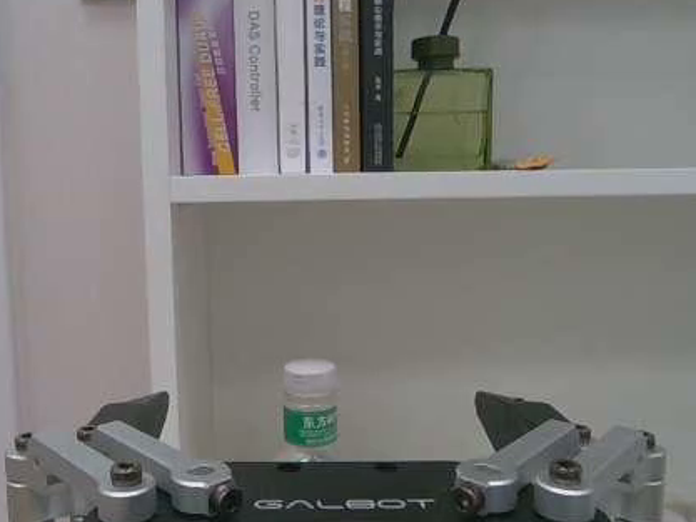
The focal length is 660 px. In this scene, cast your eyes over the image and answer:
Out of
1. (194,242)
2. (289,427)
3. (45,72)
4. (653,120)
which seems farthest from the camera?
(653,120)

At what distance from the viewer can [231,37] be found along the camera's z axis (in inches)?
18.94

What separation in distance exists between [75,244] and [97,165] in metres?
0.085

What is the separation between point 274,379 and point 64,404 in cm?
22.8

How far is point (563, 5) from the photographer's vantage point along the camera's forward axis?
2.263 ft

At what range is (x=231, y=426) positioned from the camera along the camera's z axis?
2.284 ft

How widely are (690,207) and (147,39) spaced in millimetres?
586

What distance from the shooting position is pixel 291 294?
0.688 metres

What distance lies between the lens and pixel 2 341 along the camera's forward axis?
660 millimetres

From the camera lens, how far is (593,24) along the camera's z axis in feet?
2.281

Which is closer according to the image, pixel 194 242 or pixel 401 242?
pixel 194 242

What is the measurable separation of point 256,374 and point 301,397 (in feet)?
0.743

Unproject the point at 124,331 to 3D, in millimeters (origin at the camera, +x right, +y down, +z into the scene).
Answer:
(-237, 75, 679)

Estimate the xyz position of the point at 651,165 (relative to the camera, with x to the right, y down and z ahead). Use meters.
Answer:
(0.317, -0.100, 0.717)

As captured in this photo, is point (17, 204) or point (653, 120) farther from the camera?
point (653, 120)

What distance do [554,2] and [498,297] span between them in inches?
12.19

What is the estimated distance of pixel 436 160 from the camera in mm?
569

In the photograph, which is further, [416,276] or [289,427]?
[416,276]

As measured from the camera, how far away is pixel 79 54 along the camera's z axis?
0.645 m

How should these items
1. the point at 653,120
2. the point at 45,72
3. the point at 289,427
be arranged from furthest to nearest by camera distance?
the point at 653,120 → the point at 45,72 → the point at 289,427

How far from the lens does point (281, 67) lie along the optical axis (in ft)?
1.584

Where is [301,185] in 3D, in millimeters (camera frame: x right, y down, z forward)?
(-33, -52, 453)

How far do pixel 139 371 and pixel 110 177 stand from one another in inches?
8.13
